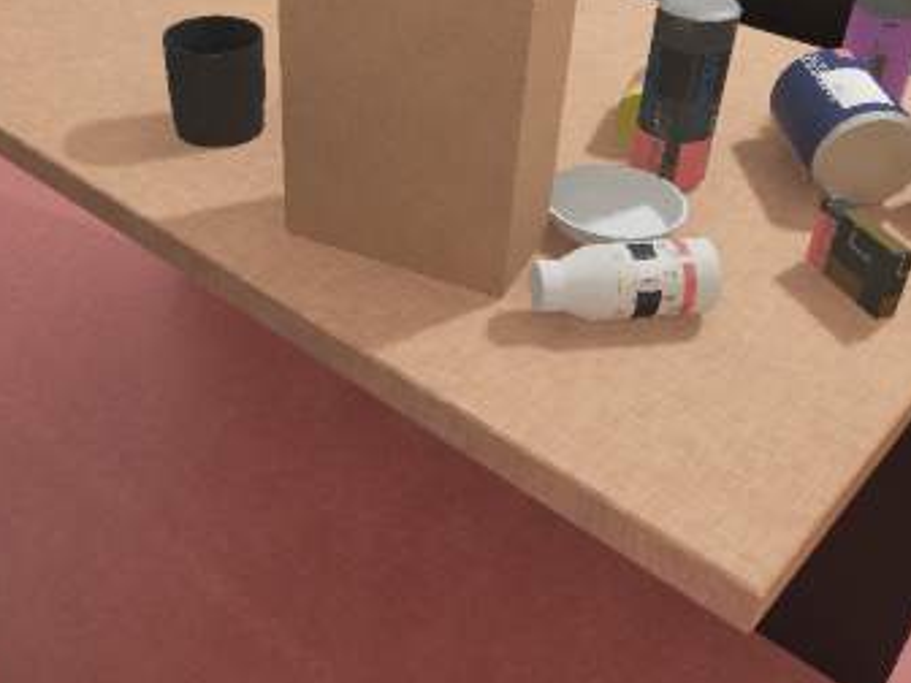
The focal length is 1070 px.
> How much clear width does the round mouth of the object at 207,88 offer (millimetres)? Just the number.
72
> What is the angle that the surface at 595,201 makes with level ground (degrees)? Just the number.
2
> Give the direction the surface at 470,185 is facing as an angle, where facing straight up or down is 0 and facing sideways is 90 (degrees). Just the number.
90
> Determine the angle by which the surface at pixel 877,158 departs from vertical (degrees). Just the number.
0
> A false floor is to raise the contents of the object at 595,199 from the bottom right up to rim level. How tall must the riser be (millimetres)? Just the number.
16
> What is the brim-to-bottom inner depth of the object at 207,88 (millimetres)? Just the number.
75
